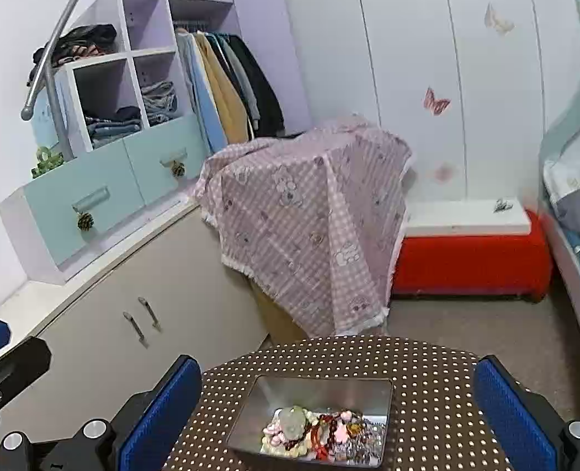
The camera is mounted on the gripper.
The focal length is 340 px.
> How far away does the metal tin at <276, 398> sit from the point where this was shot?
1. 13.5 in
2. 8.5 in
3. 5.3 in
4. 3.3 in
1
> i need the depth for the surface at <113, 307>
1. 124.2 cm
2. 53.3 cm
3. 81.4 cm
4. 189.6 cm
3
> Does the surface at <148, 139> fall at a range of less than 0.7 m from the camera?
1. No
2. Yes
1
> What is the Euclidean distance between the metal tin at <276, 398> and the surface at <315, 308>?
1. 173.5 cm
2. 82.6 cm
2
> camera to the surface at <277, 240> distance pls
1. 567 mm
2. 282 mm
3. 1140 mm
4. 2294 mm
3
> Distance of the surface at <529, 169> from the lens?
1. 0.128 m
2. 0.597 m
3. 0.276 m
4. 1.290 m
4
